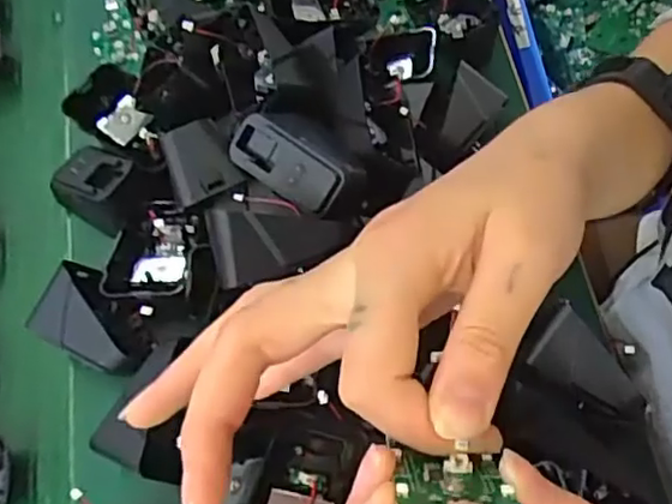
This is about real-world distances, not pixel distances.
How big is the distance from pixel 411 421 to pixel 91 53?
1.394 feet

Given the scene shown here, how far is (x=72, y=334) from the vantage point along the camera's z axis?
40.1cm

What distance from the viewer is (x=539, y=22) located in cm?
76.7

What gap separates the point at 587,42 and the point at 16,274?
0.58m

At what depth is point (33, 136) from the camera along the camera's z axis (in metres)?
0.53

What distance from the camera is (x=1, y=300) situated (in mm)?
479

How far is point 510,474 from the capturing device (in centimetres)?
18.5

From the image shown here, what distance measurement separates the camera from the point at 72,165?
46.3 cm

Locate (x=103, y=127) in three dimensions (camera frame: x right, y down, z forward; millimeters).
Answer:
(-139, -77, 475)

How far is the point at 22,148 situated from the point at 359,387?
408mm

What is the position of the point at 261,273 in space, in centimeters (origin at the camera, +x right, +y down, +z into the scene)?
(-3.4, 1.0, 36.6)

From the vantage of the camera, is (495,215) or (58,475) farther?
(58,475)

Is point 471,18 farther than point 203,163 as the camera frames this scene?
Yes

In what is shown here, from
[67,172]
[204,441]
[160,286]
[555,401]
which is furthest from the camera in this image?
[67,172]

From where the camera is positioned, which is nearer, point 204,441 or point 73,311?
point 204,441

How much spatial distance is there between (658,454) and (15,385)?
0.36 metres

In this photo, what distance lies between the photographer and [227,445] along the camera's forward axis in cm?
20.9

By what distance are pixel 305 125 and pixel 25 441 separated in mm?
229

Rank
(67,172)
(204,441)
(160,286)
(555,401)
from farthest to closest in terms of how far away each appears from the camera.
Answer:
1. (67,172)
2. (160,286)
3. (555,401)
4. (204,441)

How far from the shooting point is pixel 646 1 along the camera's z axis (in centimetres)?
74.3

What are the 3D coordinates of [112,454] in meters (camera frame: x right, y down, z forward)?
(-0.107, 0.100, 0.383)

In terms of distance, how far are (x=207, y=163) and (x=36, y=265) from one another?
0.14 metres

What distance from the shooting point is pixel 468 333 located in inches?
7.80
